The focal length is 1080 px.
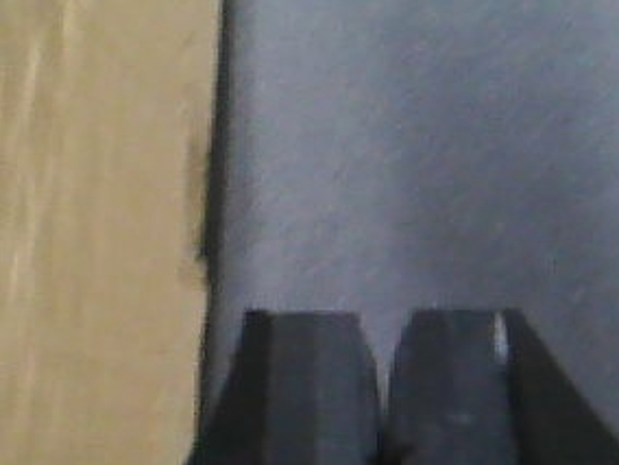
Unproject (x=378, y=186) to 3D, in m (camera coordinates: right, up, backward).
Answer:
(0.024, 0.016, -0.369)

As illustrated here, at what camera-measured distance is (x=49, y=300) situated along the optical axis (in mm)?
198

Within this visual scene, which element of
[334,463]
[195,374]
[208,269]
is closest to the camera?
[334,463]

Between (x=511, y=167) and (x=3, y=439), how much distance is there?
22.4 centimetres

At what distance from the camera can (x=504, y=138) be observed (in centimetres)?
36.6

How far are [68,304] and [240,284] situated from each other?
165 millimetres

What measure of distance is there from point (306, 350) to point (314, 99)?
279 millimetres

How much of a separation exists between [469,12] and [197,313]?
0.143 meters

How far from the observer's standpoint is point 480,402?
97 millimetres

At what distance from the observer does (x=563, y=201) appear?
0.359m

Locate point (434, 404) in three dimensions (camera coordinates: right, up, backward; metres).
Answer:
(0.011, -0.015, -0.097)

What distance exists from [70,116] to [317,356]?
0.385 ft

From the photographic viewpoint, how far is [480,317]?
10.9cm

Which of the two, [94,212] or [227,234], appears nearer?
[94,212]

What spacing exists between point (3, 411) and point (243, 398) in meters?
0.092

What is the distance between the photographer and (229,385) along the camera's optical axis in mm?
103

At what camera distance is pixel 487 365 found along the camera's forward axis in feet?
0.334

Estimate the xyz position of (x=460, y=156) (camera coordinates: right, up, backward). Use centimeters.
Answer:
(5.2, 2.6, -36.7)

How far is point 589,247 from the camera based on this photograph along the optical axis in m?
0.355

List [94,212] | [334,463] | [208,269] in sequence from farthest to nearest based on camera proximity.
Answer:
[208,269] > [94,212] > [334,463]

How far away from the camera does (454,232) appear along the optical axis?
0.363m
